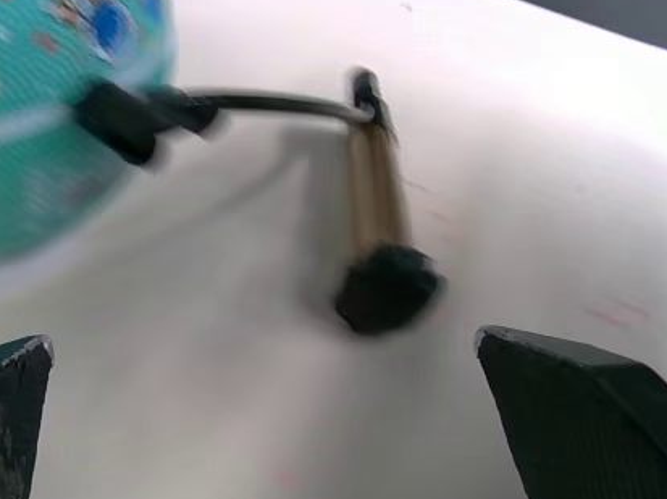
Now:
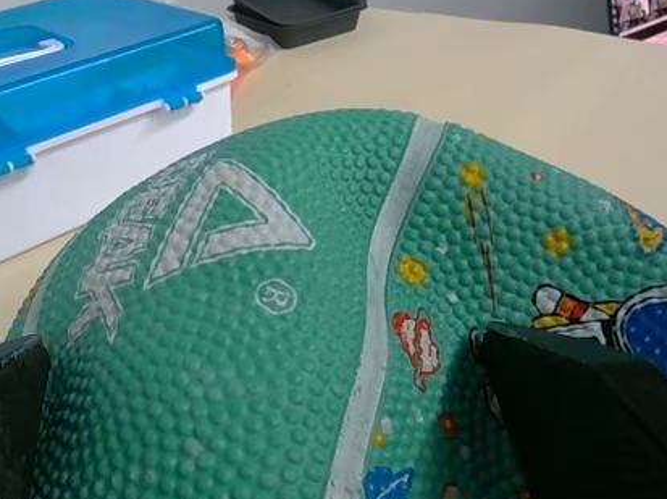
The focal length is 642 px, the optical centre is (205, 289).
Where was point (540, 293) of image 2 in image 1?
out of view
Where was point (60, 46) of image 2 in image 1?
out of view
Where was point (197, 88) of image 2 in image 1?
out of view
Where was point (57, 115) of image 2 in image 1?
out of view
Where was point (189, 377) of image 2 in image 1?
out of view
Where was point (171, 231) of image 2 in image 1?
out of view
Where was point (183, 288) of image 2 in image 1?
out of view
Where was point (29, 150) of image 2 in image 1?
out of view
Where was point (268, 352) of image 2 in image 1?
out of view
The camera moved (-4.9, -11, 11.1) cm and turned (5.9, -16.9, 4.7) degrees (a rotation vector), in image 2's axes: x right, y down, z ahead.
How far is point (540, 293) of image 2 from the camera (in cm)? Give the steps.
Same point in image 1: out of view, so can't triangulate
Depth ≈ 10.1 cm
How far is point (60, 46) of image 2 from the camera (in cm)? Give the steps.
Same point in image 1: out of view, so can't triangulate
Depth ≈ 40.1 cm
